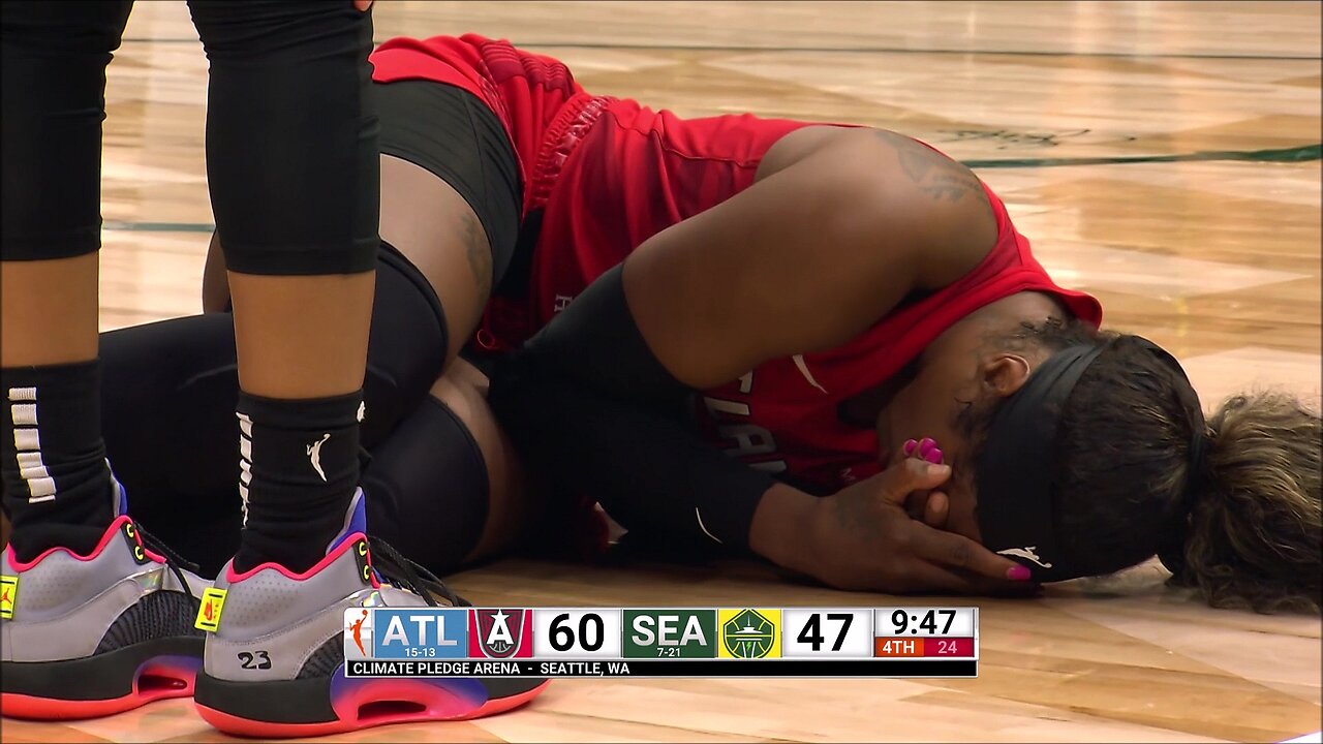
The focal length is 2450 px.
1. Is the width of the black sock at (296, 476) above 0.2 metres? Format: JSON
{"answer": false}
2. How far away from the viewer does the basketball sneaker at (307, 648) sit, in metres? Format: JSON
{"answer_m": 1.77}
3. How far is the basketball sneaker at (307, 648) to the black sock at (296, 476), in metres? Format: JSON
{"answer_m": 0.13}
